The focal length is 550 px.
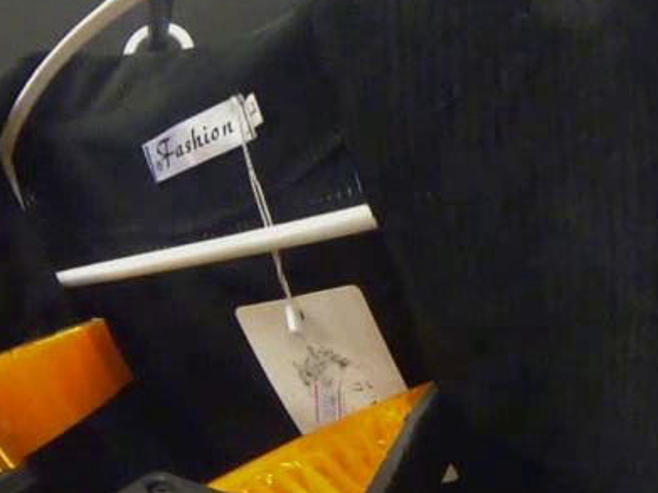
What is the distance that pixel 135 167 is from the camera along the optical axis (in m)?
0.193

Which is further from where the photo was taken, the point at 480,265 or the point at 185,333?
the point at 185,333

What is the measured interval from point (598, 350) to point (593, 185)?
0.136 ft

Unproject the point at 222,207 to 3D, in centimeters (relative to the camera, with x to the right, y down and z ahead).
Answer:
(-3.6, -1.3, 17.7)

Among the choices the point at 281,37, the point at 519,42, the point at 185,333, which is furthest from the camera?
the point at 185,333

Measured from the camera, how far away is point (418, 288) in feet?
0.394

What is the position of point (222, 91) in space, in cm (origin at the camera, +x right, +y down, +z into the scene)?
(-3.8, -5.4, 17.1)

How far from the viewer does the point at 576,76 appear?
0.304 feet

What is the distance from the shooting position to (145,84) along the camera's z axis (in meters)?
0.195

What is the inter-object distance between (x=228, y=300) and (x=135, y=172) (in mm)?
62

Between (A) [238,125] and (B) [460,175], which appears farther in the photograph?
(A) [238,125]

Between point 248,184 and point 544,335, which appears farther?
point 248,184

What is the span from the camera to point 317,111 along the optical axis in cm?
15.5

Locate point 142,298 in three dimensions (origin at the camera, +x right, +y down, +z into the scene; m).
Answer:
(-0.078, 0.025, 0.209)

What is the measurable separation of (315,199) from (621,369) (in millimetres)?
99

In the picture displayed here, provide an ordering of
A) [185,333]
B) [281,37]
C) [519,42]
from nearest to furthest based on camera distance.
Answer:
[519,42] < [281,37] < [185,333]

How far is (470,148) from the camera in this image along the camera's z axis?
0.339 ft

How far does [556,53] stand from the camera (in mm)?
92

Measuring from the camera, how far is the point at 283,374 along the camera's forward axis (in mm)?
186

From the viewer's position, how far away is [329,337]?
0.563 ft

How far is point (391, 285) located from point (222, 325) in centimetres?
7.1

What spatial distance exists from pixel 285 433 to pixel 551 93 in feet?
0.549

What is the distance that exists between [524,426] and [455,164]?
74 mm
